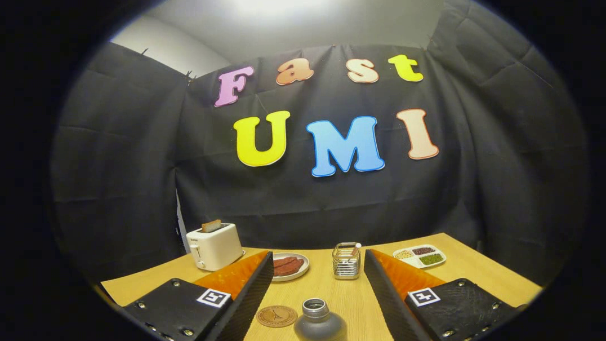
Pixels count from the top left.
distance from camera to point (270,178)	812 millimeters
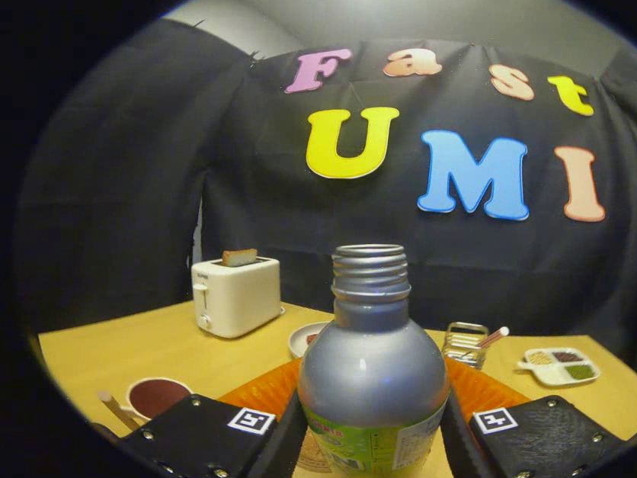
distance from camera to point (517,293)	472 millimeters
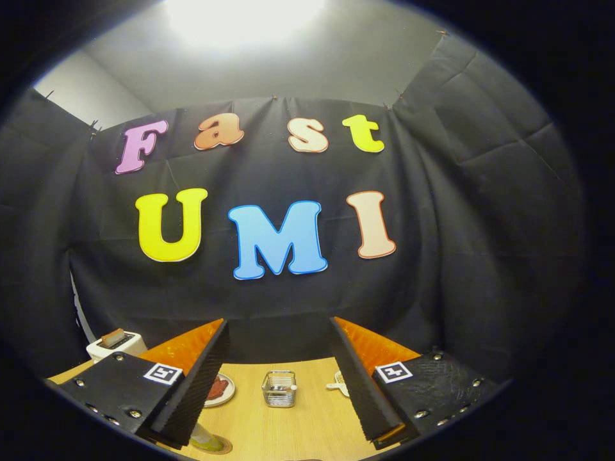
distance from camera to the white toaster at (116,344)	285 millimeters
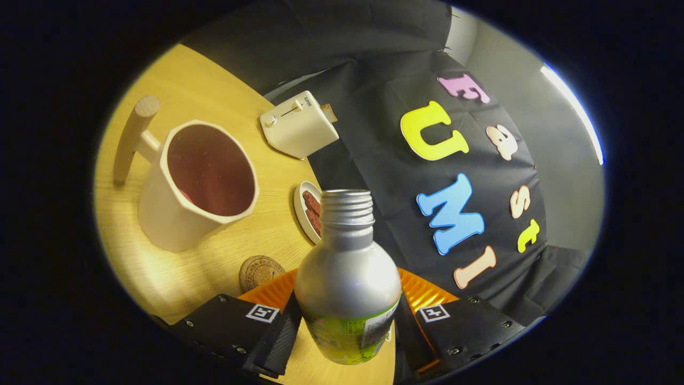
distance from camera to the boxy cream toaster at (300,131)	358 millimeters
